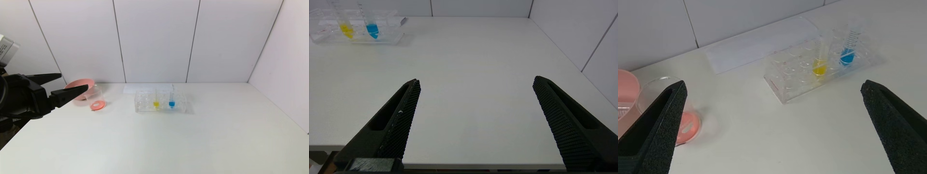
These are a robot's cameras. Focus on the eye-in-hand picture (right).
Q: How far is the spot at pixel (736, 32) to the spot at pixel (886, 51)? Give it in cm. Answer in a sentence.
A: Measured point to point, the spot at pixel (736, 32) and the spot at pixel (886, 51) are 38.5 centimeters apart.
Q: How far back from the lens is the spot at pixel (899, 54)? Give it in cm. Answer in a sentence.
A: The distance from the camera to the spot at pixel (899, 54) comes out to 56.1 centimeters.
Q: What's the distance to the spot at pixel (652, 6) from the camera position? Give it in cm. Answer in a sentence.
A: The picture puts the spot at pixel (652, 6) at a depth of 44.9 centimeters.
Q: How far apart are the spot at pixel (652, 6) and the spot at pixel (841, 136) in real space, point to point? Give it in cm. Answer in a sentence.
A: The spot at pixel (841, 136) lies at a distance from the spot at pixel (652, 6) of about 45.7 centimeters.
Q: If you stretched a string from the spot at pixel (871, 159) straight to the spot at pixel (787, 116), how long would it be? Give it in cm. Answer in a sentence.
A: As the crow flies, the spot at pixel (871, 159) to the spot at pixel (787, 116) is 16.6 centimeters.
Q: is the spot at pixel (787, 116) nearer to camera compared to the spot at pixel (886, 51)
Reply YES or NO.
A: YES
Q: Depth of the spot at pixel (871, 159) from the viewer? Give it in cm. Answer in a sentence.
A: The camera sees the spot at pixel (871, 159) at a depth of 39.3 centimeters.
Q: Find the distance between the spot at pixel (841, 136) and the camera. Give it in cm. Answer in a sentence.
A: The scene depth at the spot at pixel (841, 136) is 42.1 centimeters.
